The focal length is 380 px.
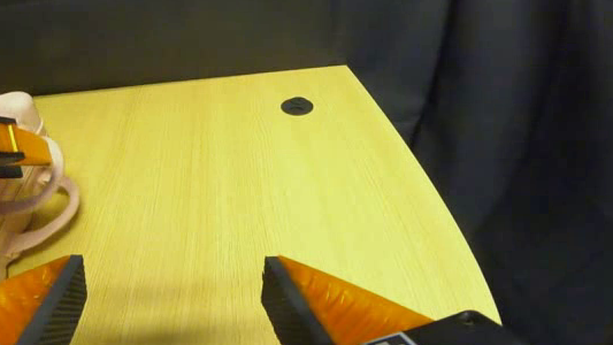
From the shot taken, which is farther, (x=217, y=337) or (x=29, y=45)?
(x=29, y=45)

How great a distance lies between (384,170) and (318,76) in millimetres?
302

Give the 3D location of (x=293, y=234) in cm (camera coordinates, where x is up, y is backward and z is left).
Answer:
(-8.1, -42.9, 1.1)

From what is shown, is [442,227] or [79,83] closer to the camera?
[442,227]

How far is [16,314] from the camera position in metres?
0.081

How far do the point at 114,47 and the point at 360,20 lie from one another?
18.94 inches

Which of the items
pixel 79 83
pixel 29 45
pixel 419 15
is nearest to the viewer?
pixel 29 45

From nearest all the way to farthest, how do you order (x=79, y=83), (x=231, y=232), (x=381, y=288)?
(x=381, y=288), (x=231, y=232), (x=79, y=83)

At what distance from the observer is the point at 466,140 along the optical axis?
2.657ft

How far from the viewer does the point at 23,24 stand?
1.461 feet

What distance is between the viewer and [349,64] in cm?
74.9

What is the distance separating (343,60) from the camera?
73.6cm

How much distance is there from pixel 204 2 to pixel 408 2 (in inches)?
16.41

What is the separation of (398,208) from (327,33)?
1.358ft

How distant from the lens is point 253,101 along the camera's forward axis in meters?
0.641

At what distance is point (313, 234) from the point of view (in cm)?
43.1

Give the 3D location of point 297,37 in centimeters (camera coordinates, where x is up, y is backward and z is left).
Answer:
(28.5, -66.1, 0.6)

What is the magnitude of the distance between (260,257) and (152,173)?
0.216 m

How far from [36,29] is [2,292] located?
2.024ft

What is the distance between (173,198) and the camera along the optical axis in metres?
0.456

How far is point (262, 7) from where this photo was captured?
0.586 meters

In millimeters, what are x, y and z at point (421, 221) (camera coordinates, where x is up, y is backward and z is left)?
(-73, -449, -149)

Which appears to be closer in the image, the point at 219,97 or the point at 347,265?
the point at 347,265
